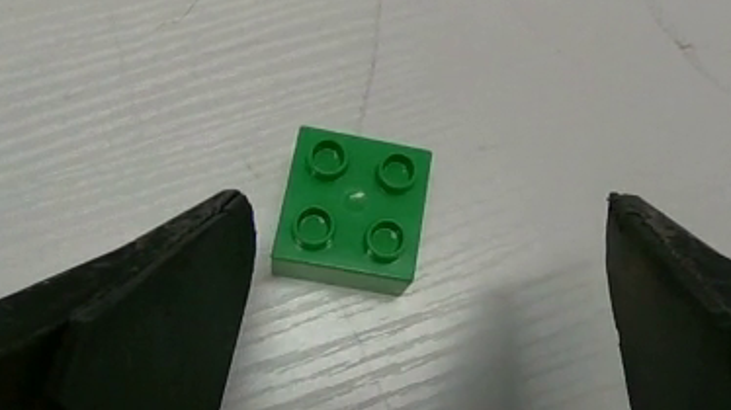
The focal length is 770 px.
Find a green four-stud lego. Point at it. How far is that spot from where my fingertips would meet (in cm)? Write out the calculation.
Where the fingertips would meet: at (426, 211), depth: about 14.9 cm
Green four-stud lego: at (352, 209), depth: about 17.3 cm
Ahead = object depth - fingertip depth = 17.3 - 14.9 = 2.4 cm
Right of the fingertips: about -1.7 cm
Down from the fingertips: about 0.2 cm
Distance = sqrt(ahead^2 + right^2 + down^2) = sqrt(2.4^2 + (-1.7)^2 + 0.2^2) = 2.9 cm
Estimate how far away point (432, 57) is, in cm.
21.3
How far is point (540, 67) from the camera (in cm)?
22.0
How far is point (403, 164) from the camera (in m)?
0.180
